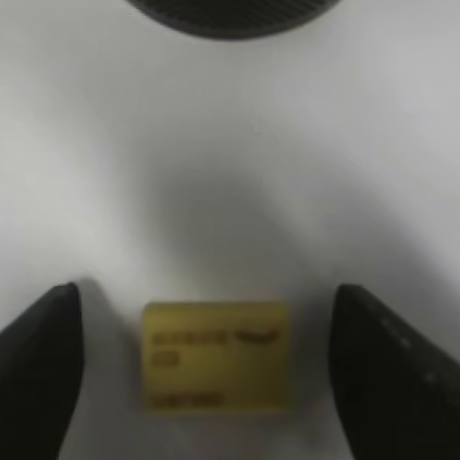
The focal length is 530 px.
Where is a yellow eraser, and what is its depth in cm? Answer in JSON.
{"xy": [215, 357], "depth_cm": 11.1}
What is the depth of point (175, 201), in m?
0.123
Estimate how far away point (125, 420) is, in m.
0.121
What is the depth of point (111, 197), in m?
0.123
